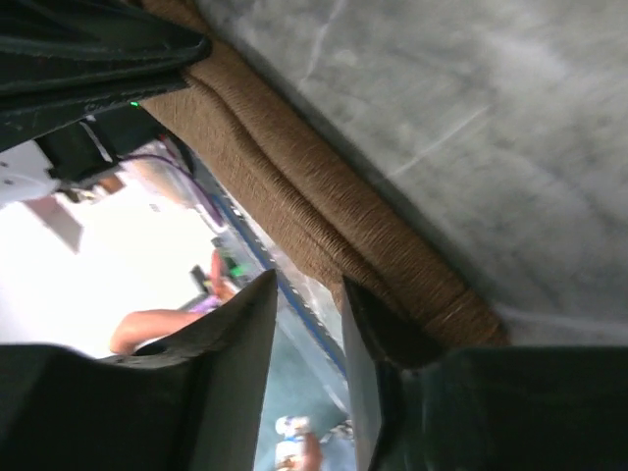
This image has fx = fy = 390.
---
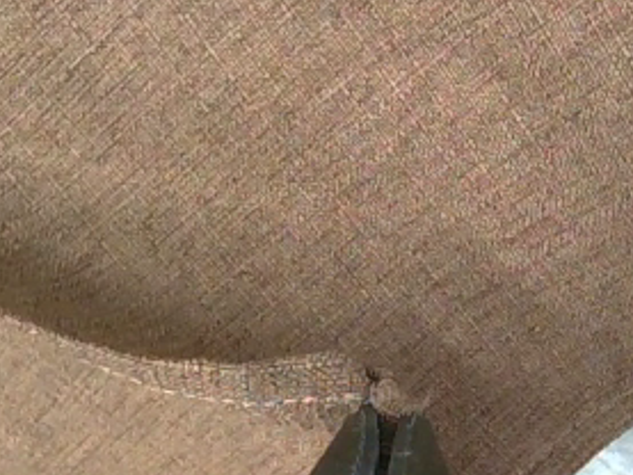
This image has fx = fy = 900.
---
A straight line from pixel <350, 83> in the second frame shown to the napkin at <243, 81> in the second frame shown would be 2.2 cm long.
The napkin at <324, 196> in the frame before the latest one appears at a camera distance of 11.1 cm.
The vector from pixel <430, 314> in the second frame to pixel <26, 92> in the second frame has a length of 9.8 cm.
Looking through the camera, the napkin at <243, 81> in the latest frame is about 18.9 cm away.
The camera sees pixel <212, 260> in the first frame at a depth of 108.4 cm.
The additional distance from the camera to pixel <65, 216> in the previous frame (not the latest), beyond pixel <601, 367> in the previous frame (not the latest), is 104.9 cm.
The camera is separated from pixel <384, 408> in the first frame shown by 6.1 cm.
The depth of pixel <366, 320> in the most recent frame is 20.6 cm.
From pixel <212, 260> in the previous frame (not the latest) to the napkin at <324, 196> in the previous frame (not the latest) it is 102.4 cm.
